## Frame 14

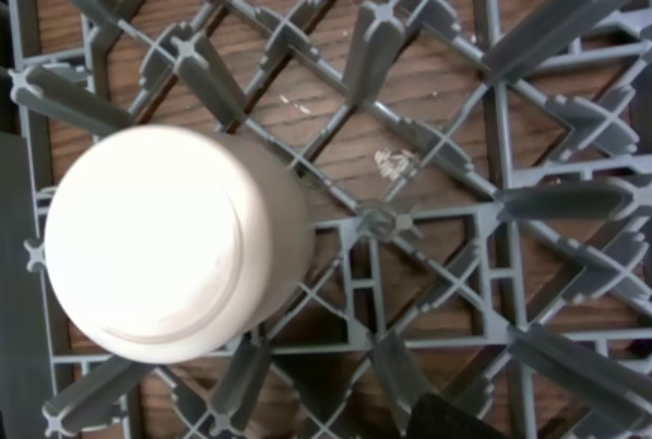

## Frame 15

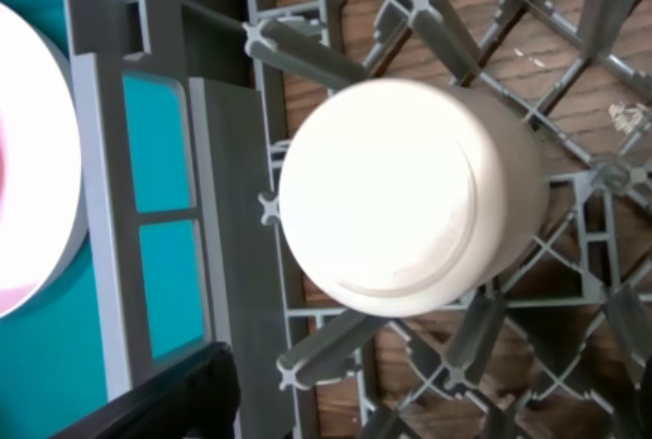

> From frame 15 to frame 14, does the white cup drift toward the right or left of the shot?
left
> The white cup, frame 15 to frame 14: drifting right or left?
left
